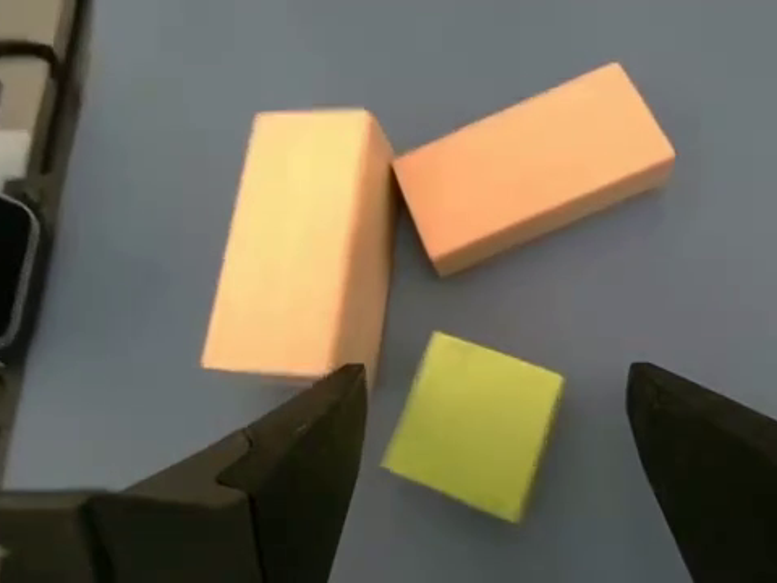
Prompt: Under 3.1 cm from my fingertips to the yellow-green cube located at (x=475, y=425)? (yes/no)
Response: yes

